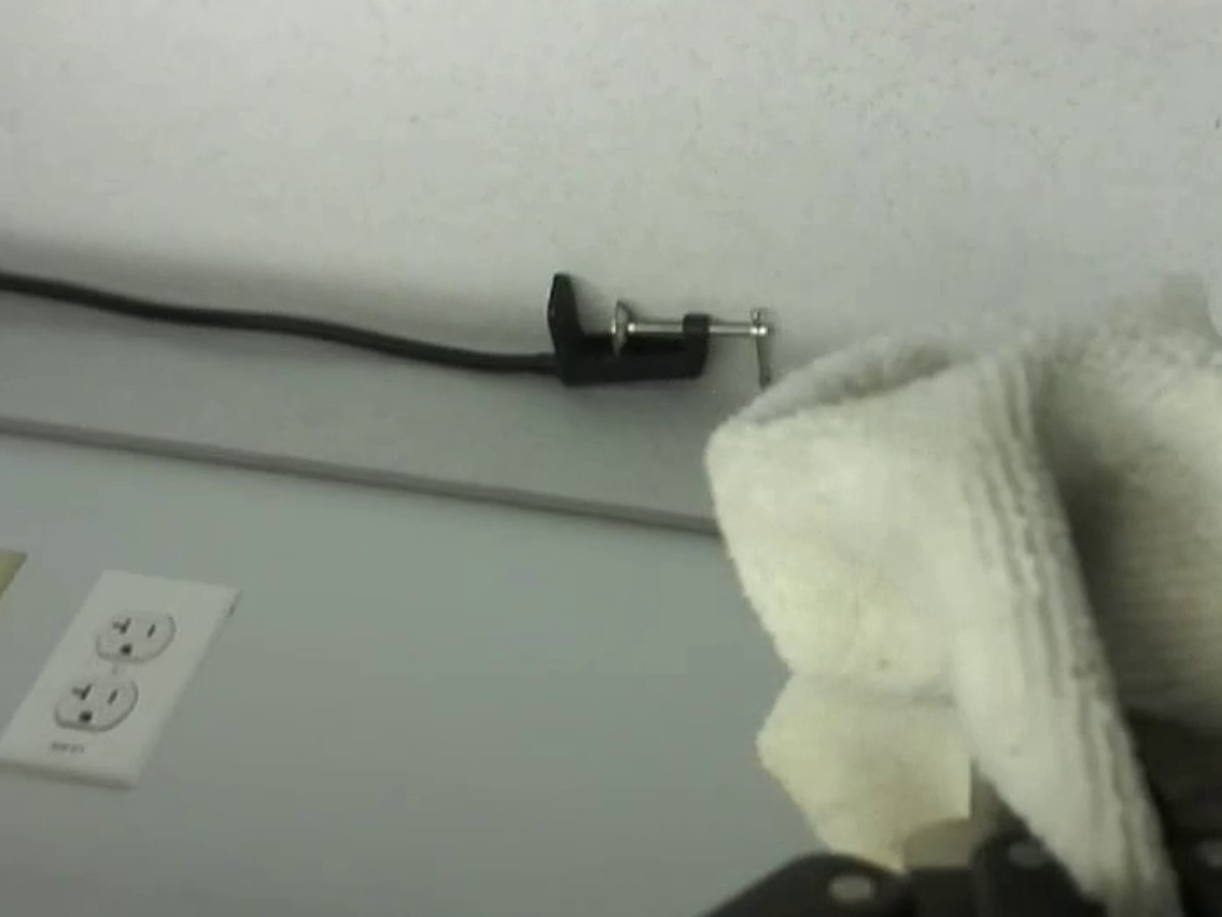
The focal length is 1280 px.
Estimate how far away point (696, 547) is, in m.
0.688
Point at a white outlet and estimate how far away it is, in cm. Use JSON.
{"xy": [93, 712], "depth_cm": 60.6}
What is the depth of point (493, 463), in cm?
70.5
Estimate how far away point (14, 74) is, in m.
0.641
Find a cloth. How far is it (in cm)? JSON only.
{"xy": [1115, 575], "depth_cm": 14.4}
